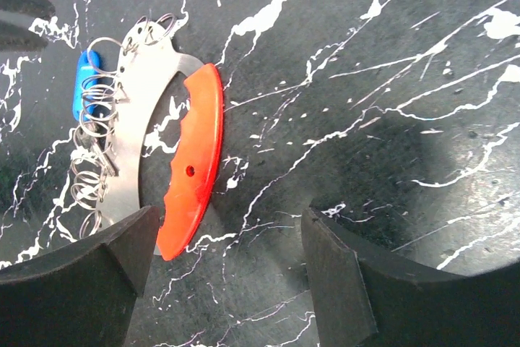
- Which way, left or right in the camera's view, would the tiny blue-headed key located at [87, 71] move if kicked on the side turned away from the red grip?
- right
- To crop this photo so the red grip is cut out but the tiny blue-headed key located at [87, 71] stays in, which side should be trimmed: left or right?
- right
